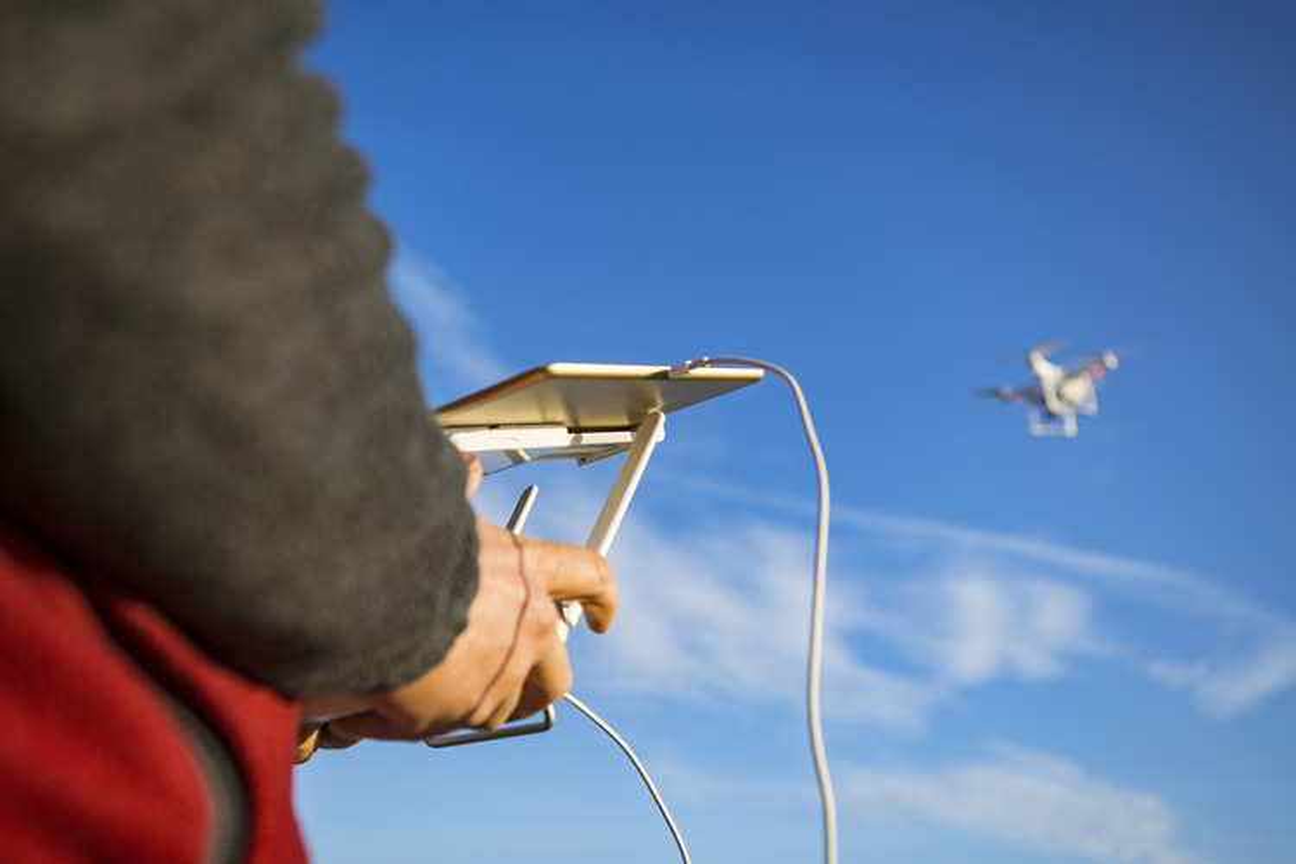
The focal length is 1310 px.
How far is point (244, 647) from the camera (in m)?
0.362
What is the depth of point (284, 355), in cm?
34.4
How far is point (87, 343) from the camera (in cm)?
32.5
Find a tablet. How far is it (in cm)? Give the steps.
Pixel: (588, 394)
Endpoints: (436, 412), (761, 377)
Span in the image = sqrt((761 - 436)**2 + (412 - 377)**2) = 327 px
Real span ~ 20.0 cm
Depth = focal length * real span / span in the image = 1310 * 20.0 / 327 = 80.1 cm
